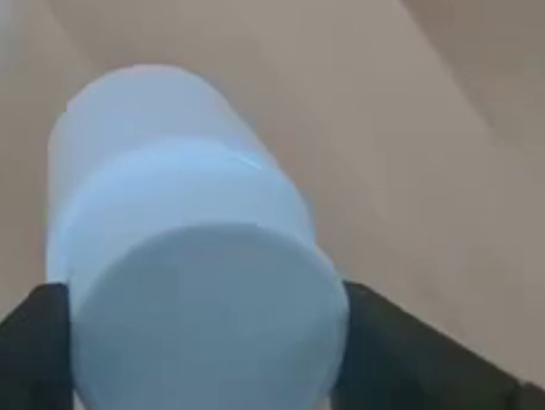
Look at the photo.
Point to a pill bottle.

(191, 284)

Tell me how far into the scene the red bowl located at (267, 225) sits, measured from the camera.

I can't spot any red bowl.

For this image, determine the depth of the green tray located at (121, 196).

There isn't a green tray in this view.

